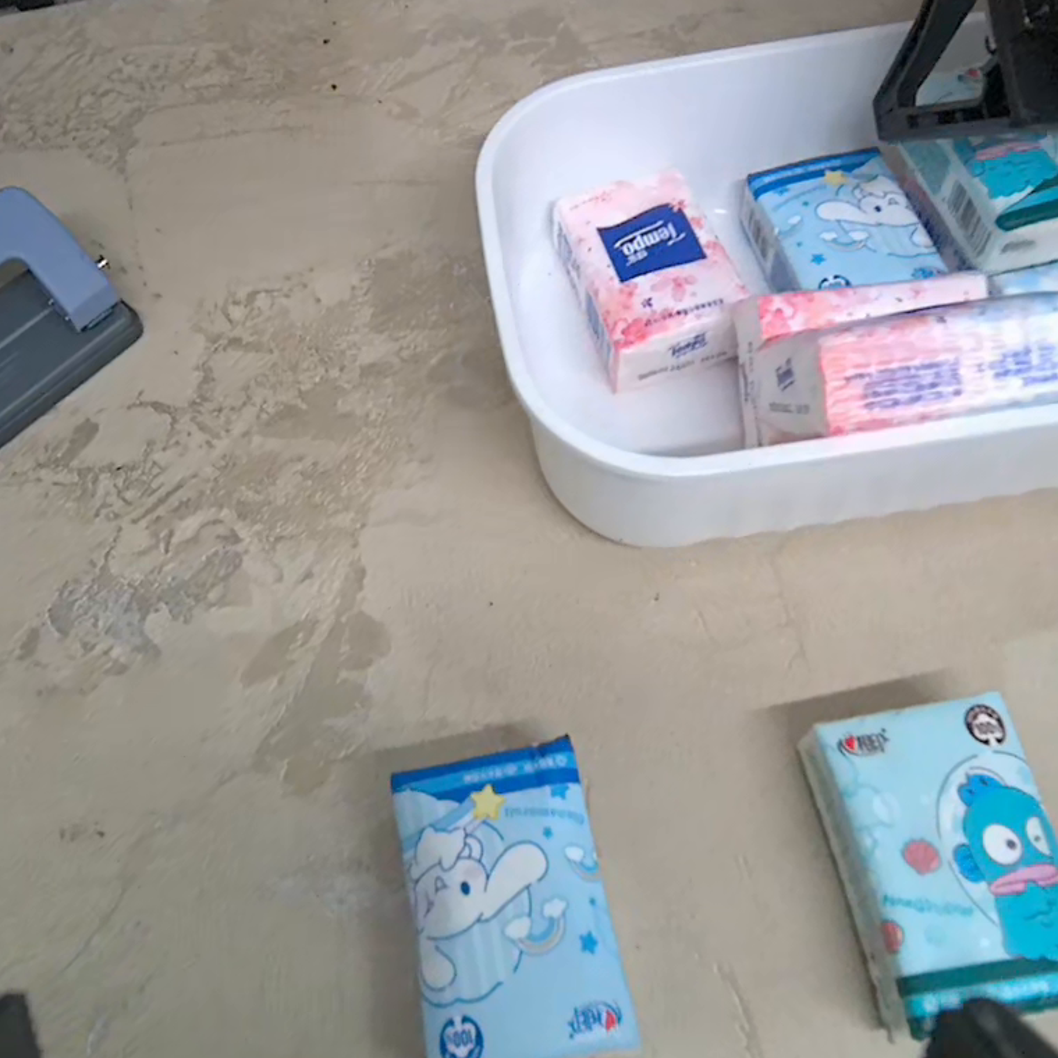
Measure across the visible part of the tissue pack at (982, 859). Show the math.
Actual size ~ 5.3 cm
Edges: (848, 903), (1056, 836)
Size in the image = sqrt((1056 - 848)**2 + (903 - 836)**2) = 219 px
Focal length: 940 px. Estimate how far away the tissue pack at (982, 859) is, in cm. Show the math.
Depth = focal length * actual size / size in the image = 940 * 5.3 / 219 = 22.7 cm
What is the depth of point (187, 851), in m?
0.272
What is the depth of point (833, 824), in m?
0.251
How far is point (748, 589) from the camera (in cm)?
30.2
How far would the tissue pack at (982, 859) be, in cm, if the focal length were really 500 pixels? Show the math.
Depth = focal length * actual size / size in the image = 500 * 5.3 / 219 = 12.1 cm
